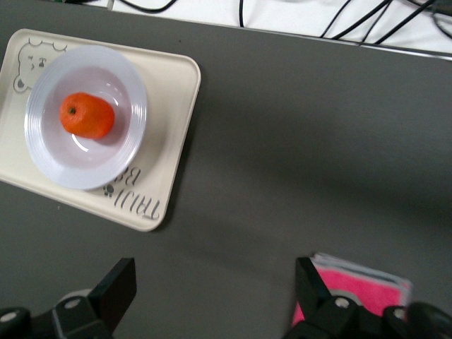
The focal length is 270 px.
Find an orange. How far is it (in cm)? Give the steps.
Location: (87, 116)
Edges: (80, 135), (93, 96)
Apparent size = √((93 - 80)² + (135 - 96)²) = 41 px
Physical size ≈ 6.2 cm
Distance from the camera = focal length · physical size / apparent size = 270 · 6.2 / 41 = 40.8 cm
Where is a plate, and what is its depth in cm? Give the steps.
Location: (74, 162)
Edges: (77, 188), (93, 45)
Apparent size = √((93 - 77)² + (188 - 45)²) = 144 px
Physical size ≈ 22.6 cm
Distance from the camera = focal length · physical size / apparent size = 270 · 22.6 / 144 = 42.4 cm
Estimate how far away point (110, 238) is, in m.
0.43
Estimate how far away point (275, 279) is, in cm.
36.5
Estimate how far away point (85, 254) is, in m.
0.44
